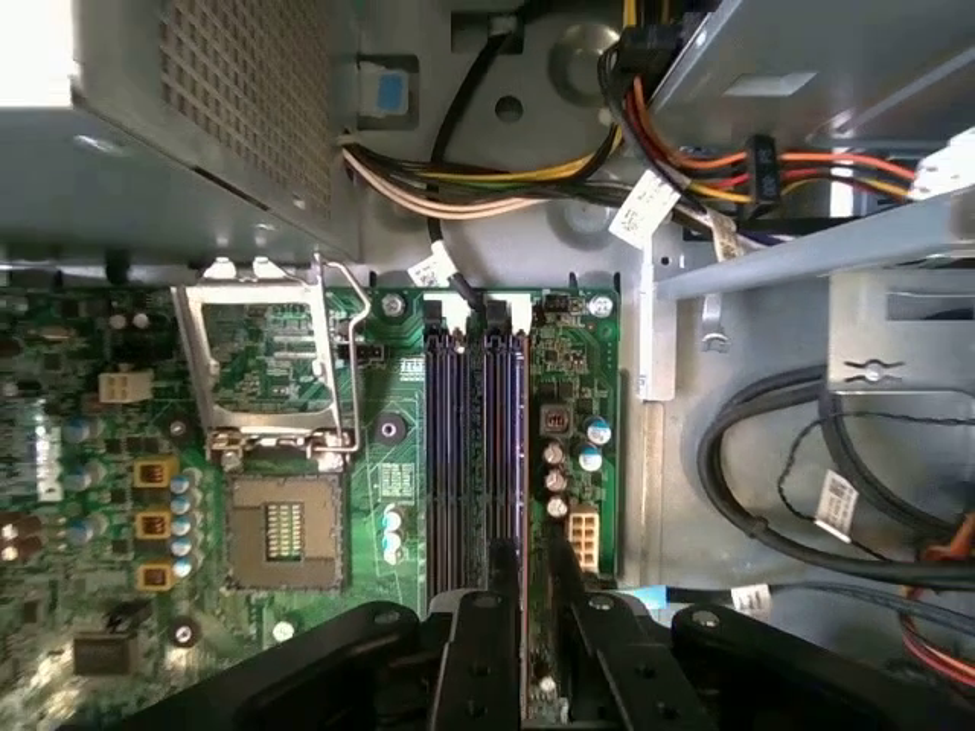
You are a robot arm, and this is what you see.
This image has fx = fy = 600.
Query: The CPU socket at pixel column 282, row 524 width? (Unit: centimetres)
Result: Around 4.0cm.
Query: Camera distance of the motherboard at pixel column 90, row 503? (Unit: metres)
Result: Around 0.213m.
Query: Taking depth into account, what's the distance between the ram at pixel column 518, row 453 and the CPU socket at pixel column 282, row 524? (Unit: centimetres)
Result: Around 8.8cm.
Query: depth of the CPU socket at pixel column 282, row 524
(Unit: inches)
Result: Around 8.4in.
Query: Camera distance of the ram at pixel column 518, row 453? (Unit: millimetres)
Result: Around 202mm.
